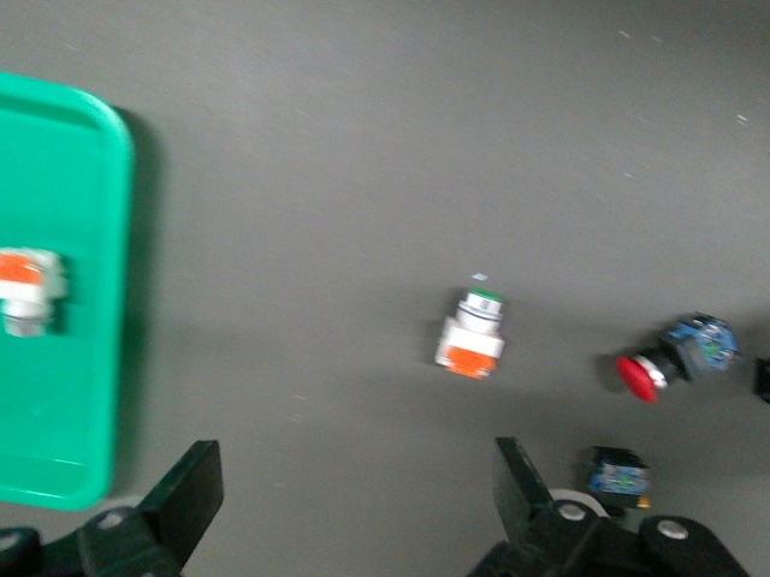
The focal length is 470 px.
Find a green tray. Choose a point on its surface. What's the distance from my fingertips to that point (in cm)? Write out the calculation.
Where the fingertips would meet: pixel (359, 469), depth ~ 16.4 cm
Green tray: pixel (65, 143), depth ~ 34.0 cm
Ahead = object depth - fingertip depth = 34.0 - 16.4 = 17.6 cm
Right of the fingertips ~ -22.8 cm
Down from the fingertips ~ -17.3 cm
Total distance = sqrt(ahead**2 + right**2 + down**2) = sqrt(17.6**2 + (-22.8)**2 + (-17.3)**2) = 33.6 cm
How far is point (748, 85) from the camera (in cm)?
32.5
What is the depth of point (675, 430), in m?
0.389
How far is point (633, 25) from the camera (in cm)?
31.7
